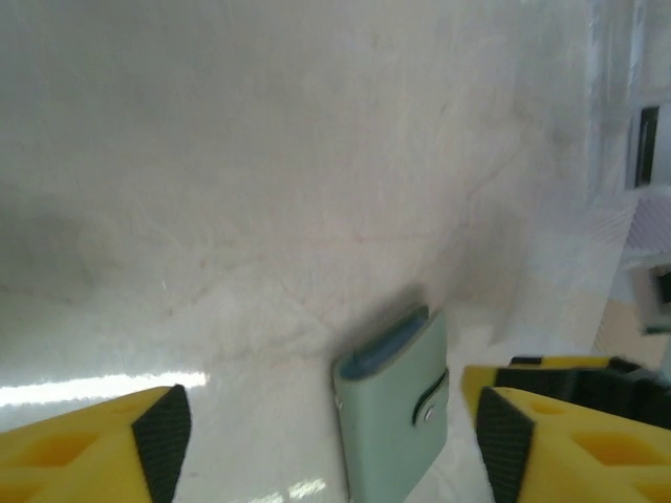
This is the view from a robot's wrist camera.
From where the picture was taken, the point at (x=592, y=294) is about 52.7 centimeters away.
Of the two, the point at (x=428, y=108) and the point at (x=100, y=101), the farther is the point at (x=428, y=108).
Along the camera's viewing axis, the point at (x=321, y=58) is 14.8 centimeters out.
The estimated depth of the point at (x=272, y=394) from the camera is 17.0 centimeters.
Ranking the point at (x=281, y=397) and the point at (x=103, y=19) by depth, the farther comes out as the point at (x=281, y=397).
In the real scene, the point at (x=281, y=397) and the point at (x=428, y=108) are separated by 14.9 centimeters, point to point.
